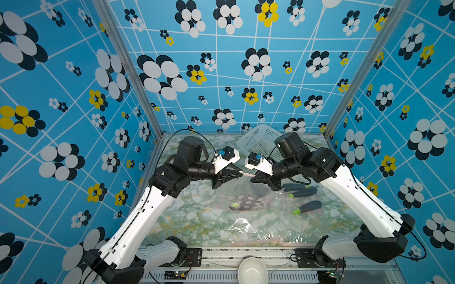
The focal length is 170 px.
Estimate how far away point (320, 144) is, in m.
1.165
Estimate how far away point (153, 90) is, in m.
1.010
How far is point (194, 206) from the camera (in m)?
0.907
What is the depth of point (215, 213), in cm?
87.8
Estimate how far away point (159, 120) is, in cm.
118.1
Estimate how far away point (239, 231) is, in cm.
82.2
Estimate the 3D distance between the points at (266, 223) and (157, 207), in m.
0.597
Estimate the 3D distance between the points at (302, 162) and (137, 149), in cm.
90.5
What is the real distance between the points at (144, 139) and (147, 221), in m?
0.779
